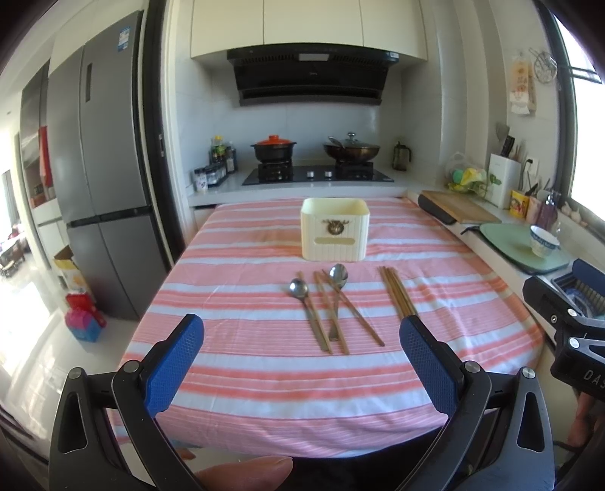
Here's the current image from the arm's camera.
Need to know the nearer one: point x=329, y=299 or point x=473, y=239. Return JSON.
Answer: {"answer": "point x=329, y=299"}
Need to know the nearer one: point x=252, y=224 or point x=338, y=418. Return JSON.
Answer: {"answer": "point x=338, y=418"}
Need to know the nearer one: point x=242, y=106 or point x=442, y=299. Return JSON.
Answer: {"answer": "point x=442, y=299"}
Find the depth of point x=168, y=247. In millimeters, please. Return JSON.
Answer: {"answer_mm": 1011}
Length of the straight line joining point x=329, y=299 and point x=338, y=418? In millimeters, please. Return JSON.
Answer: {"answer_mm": 246}
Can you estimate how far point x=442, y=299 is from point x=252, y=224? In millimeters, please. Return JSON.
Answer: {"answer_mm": 624}
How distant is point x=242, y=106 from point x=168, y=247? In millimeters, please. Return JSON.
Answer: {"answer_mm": 981}
